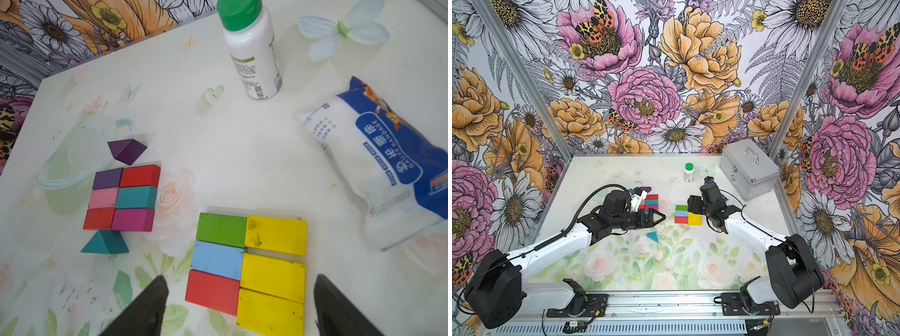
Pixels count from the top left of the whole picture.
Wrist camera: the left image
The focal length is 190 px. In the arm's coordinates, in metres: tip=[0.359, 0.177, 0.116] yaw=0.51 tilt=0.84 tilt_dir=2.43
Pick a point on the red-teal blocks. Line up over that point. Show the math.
Red-teal blocks: at (122, 198)
Spot straight below the gripper: (277, 263)
Offset right in the image ~ -0.224 m
Offset up in the image ~ 0.074 m
Image right, in the arm's axes = (cos(yaw), sin(yaw)) = (cos(0.51), sin(0.51)) = (0.873, 0.488)
Image up, in the arm's axes = (-sin(yaw), cos(yaw)) = (-0.488, 0.873)
Move = offset right * image right + offset up * image up = -0.224 * (0.873, 0.488) + 0.074 * (-0.488, 0.873) = (-0.232, -0.045) m
Target = tip + move = (0.359, 0.177) + (-0.232, -0.045) = (0.127, 0.132) m
Distance to move = sqrt((-0.232)**2 + (-0.045)**2) = 0.236 m
Lined up before moving (within 0.02 m)? 0.236 >= 0.02, so no
